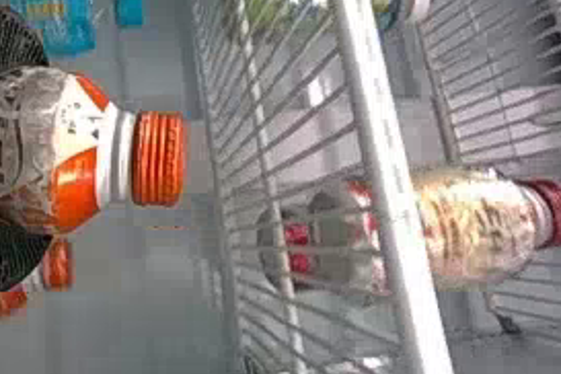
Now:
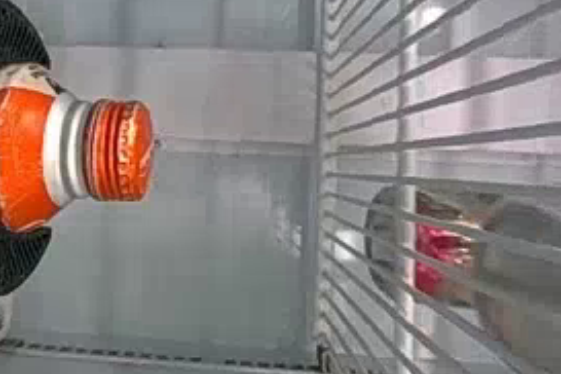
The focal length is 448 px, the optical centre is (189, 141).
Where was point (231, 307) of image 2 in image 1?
[168, 343]
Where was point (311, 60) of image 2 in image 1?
[201, 126]
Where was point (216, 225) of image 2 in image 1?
[145, 273]
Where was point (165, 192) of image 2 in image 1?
[97, 252]
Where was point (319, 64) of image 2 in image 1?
[207, 128]
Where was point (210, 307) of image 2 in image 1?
[150, 347]
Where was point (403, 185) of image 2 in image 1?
[269, 202]
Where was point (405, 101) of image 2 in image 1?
[260, 145]
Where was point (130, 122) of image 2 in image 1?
moved
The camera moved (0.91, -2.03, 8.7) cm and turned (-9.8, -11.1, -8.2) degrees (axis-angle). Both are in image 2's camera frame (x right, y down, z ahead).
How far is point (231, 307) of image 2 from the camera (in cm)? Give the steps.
In image 1: (168, 343)
Lens distortion: small
With the camera's turn undone = (168, 343) rotated by (9.8, 11.1, 8.2) degrees = (232, 259)
Parallax in y = 259 - 307 = -48 px
Pixels from centre = 259 - 141 = 118 px
Depth = (focal length * move down - pixels from centre * move ahead) / parallax = (448 * (-2.03) - 118 * 8.7) / (-48) = (-909.44 - 1026.6) / (-48) = -1936.04 / (-48) = 40.3 cm
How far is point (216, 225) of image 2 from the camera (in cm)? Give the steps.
In image 1: (145, 273)
Lens distortion: small
With the camera's turn undone = (145, 273) rotated by (9.8, 11.1, 8.2) degrees = (220, 192)
Parallax in y = 192 - 225 = -33 px
Pixels from centre = 192 - 141 = 51 px
Depth = (focal length * move down - pixels from centre * move ahead) / parallax = (448 * (-2.03) - 51 * 8.7) / (-33) = (-909.44 - 443.7) / (-33) = -1353.14 / (-33) = 41.0 cm
